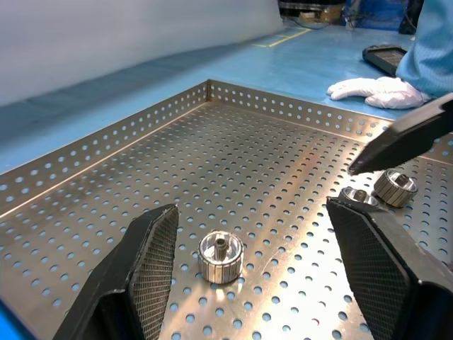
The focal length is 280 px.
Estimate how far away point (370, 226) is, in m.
0.08
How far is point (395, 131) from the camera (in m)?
0.16
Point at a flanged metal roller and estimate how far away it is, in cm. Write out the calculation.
Position in the image: (221, 248)
Endpoints: (220, 231), (220, 283)
Size in pixels = 283 - 231 = 52 px
True size ≈ 4.0 cm
Distance from the camera = focal length · true size / size in pixels = 280 · 4.0 / 52 = 21.5 cm
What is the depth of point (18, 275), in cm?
21.9
